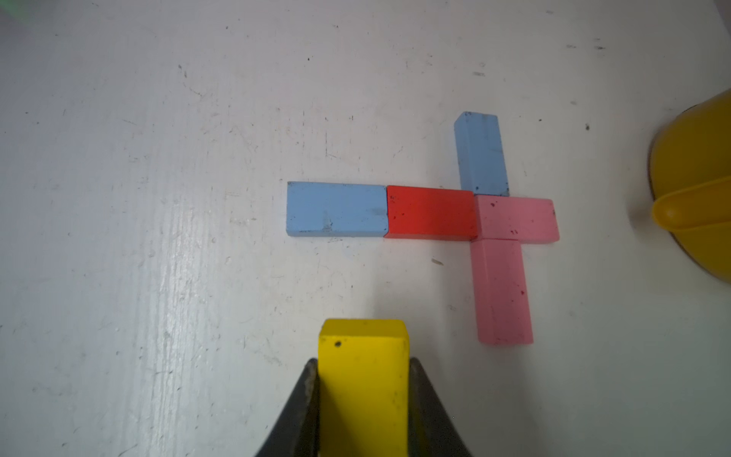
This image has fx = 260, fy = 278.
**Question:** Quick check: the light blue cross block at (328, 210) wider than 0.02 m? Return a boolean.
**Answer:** True

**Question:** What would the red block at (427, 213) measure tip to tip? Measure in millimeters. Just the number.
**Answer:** 60

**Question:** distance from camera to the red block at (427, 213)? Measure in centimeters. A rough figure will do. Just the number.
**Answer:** 16

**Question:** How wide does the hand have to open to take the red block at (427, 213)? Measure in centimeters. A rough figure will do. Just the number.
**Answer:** 3

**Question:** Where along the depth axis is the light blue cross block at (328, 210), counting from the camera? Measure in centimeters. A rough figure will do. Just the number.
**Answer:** 15

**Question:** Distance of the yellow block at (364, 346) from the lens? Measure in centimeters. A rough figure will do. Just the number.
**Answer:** 8

